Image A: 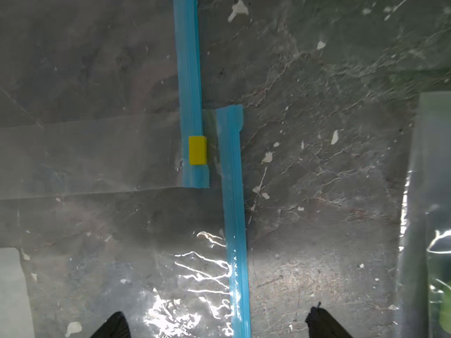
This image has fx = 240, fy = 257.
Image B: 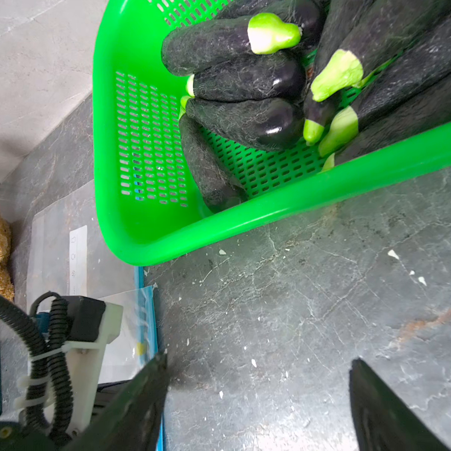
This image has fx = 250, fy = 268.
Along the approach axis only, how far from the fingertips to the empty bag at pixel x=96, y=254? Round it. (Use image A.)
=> Approx. 0.05 meters.
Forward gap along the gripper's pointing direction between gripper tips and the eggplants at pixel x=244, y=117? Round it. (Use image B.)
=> Approx. 0.17 meters.
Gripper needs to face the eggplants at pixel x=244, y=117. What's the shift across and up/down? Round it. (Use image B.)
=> 0.02 meters to the left / 0.07 meters up.
